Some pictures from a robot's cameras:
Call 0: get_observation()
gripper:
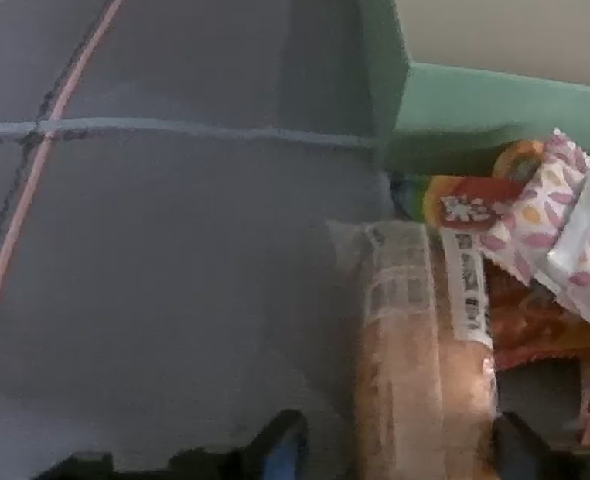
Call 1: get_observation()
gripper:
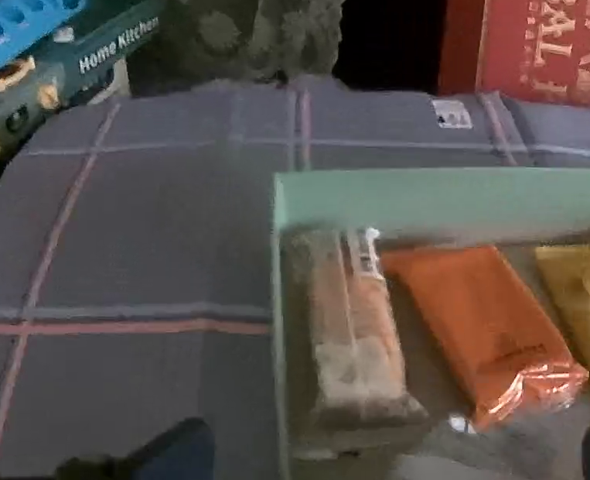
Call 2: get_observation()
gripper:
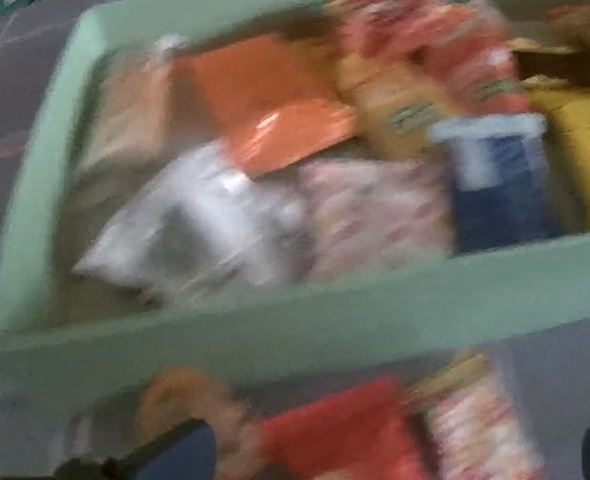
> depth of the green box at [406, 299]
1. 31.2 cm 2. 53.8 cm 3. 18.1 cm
3
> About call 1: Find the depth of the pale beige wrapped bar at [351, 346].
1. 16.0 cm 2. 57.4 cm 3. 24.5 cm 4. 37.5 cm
3
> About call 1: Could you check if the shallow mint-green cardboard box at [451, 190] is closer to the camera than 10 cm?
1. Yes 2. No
2
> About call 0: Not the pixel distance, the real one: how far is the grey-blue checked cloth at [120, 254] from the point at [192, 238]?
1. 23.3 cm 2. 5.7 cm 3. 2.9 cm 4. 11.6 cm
3
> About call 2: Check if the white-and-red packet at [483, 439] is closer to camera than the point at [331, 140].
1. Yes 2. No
1
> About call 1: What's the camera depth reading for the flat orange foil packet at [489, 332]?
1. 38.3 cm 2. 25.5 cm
2
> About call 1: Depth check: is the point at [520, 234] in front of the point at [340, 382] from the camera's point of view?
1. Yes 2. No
2
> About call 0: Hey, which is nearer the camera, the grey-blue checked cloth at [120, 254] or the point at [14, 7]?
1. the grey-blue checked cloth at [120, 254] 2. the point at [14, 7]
1
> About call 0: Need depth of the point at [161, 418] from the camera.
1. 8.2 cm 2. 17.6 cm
2
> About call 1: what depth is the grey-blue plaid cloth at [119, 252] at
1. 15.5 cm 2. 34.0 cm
2
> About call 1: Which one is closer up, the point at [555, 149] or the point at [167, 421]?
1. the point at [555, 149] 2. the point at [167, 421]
2
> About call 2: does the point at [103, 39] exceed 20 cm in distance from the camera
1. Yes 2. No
1
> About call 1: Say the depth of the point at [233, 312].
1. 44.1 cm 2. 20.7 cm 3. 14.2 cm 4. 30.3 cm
4
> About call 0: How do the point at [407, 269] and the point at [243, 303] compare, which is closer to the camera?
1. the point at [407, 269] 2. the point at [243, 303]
1
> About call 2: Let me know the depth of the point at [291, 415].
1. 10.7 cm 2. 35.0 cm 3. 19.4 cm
3
